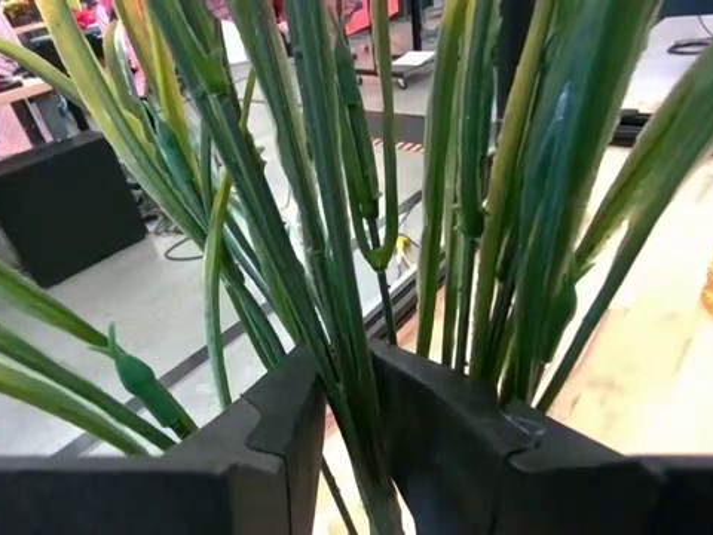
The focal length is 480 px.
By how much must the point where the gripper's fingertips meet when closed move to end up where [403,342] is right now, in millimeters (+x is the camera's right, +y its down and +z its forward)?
(36, 41, 287)

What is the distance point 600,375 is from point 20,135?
268.8 centimetres

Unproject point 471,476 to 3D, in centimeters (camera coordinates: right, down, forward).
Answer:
(1.5, 2.8, 6.5)

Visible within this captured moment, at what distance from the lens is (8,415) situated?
1532 millimetres

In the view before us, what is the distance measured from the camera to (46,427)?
1467 millimetres

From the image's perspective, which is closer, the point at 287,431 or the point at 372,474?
the point at 287,431

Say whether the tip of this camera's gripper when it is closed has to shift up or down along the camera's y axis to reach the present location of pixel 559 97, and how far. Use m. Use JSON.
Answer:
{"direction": "up", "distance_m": 0.045}

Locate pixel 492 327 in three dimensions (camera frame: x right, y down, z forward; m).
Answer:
(0.025, 0.011, 0.091)

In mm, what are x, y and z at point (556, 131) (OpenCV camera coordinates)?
(30, -20, 75)

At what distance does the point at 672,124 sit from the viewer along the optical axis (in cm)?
8.0

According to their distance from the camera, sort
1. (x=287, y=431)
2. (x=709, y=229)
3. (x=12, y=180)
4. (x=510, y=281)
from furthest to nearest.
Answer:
(x=12, y=180)
(x=709, y=229)
(x=510, y=281)
(x=287, y=431)

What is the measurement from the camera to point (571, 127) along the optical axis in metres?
0.073

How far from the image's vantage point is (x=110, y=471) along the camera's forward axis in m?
0.033

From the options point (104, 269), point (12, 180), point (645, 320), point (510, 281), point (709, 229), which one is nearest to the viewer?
point (510, 281)

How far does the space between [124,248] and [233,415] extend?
2.606m

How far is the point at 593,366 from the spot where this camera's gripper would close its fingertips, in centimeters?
29.3

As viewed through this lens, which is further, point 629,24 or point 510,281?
point 510,281

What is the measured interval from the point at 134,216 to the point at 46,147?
1.615 feet

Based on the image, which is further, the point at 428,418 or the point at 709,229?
the point at 709,229

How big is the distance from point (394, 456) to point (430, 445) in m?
0.018

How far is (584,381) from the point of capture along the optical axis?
33.9 centimetres

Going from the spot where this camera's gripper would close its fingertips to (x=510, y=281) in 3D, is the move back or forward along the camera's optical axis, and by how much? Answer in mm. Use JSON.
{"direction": "back", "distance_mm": 21}

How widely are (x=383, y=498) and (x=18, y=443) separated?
177.6 cm

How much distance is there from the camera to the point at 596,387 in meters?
0.333

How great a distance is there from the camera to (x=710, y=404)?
0.313m

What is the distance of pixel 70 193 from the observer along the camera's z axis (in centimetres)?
210.0
